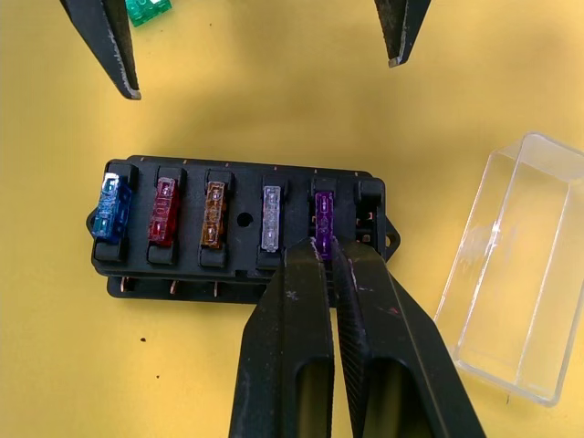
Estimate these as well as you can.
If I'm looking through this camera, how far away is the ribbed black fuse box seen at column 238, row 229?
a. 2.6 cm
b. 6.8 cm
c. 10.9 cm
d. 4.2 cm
c
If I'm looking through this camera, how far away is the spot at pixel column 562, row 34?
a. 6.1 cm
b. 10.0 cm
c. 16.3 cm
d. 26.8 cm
c
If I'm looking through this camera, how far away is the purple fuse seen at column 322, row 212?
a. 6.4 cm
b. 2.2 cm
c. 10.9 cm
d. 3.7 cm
c
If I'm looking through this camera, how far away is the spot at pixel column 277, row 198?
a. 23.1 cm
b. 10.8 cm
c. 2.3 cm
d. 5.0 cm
b
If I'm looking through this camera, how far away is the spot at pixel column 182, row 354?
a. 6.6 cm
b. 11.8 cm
b
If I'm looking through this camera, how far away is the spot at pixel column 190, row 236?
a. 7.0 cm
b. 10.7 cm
b
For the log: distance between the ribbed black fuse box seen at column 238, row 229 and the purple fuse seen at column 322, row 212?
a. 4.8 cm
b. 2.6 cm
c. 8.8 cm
b
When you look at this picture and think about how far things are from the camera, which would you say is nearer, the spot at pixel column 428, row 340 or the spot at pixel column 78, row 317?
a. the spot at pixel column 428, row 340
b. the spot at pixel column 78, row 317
a
